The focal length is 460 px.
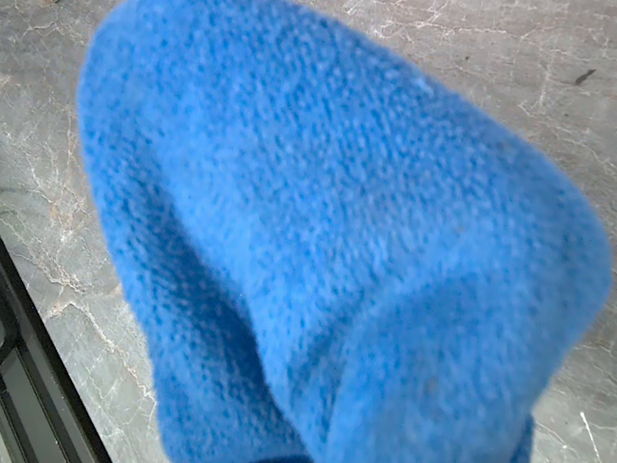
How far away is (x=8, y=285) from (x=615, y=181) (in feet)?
1.454

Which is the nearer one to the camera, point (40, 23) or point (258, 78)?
point (258, 78)

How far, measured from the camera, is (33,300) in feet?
1.314

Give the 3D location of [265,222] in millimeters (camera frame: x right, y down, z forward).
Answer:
(-6, -2, 67)

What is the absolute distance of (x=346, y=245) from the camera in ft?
0.201

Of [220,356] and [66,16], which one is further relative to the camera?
[66,16]

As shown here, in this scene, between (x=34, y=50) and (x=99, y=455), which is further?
(x=34, y=50)

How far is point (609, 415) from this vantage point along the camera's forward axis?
0.649 ft

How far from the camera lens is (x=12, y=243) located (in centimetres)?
42.5

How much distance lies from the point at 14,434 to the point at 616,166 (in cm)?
42.9

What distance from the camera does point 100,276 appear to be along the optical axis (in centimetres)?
36.8

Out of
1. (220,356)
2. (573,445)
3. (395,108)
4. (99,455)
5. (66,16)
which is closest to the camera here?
(395,108)

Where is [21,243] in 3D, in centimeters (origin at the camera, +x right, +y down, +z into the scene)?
(-22.9, 0.5, 42.0)

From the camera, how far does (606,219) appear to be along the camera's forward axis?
20.6 centimetres

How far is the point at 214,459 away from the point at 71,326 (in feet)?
1.039

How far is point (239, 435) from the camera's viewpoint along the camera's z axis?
92mm

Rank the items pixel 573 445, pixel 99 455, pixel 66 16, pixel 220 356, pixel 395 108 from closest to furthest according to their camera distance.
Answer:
pixel 395 108
pixel 220 356
pixel 573 445
pixel 99 455
pixel 66 16

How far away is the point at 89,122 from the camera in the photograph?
7.4cm

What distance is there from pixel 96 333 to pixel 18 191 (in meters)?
0.156

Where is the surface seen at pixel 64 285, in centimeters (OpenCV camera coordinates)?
(-17.9, 3.4, 38.6)

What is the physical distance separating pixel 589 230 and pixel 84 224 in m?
0.389

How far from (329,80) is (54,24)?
19.25 inches

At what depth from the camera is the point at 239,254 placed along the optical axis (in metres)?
0.073
